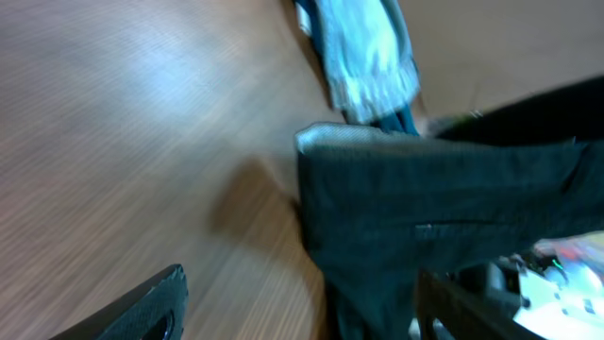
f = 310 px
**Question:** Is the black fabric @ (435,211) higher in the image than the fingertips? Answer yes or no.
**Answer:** Yes

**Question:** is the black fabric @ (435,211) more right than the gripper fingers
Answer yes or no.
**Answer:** Yes

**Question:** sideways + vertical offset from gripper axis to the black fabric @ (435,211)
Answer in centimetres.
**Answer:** 10.5 right, 6.2 down

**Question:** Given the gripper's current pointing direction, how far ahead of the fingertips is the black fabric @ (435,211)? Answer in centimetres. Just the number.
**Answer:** 13.2

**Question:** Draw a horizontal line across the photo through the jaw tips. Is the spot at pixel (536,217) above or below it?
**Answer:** Above

